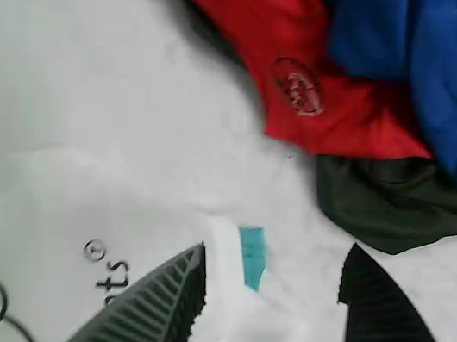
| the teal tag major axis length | 4.0 cm |
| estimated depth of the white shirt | 27.2 cm |
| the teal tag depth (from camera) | 23.8 cm |
